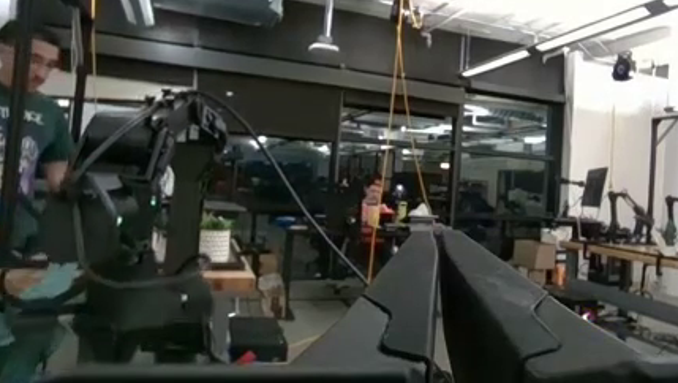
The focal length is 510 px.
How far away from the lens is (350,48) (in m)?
4.95

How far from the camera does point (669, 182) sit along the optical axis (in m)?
4.21

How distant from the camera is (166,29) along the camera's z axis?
466.2 centimetres

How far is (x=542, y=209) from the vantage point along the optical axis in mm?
5230

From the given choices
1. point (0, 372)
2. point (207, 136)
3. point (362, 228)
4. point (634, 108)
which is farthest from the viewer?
point (634, 108)

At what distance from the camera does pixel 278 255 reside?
3.88m

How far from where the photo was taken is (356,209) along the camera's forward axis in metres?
3.94

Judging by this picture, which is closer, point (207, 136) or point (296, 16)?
point (207, 136)

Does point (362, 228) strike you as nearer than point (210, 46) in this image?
Yes

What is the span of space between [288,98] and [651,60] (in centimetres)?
359.1

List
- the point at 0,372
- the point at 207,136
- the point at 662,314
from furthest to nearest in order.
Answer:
the point at 662,314
the point at 207,136
the point at 0,372

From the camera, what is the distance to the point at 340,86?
4920 mm

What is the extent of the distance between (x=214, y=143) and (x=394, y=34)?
15.074 ft

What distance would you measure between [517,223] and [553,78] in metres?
1.63

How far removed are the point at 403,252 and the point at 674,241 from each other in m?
3.76

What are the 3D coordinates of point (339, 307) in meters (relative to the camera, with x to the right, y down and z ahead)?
(0.013, 0.907, 4.111)

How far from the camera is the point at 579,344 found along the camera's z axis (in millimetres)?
60

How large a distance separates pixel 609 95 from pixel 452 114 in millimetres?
1593

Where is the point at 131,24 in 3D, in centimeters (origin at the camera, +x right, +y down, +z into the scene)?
(-177.8, -145.0, 462.0)

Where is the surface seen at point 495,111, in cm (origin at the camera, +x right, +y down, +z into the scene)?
(163.0, -83.0, 518.7)

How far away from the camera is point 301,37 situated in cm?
488.3

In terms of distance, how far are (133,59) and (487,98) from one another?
11.024ft

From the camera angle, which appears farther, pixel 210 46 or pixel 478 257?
pixel 210 46
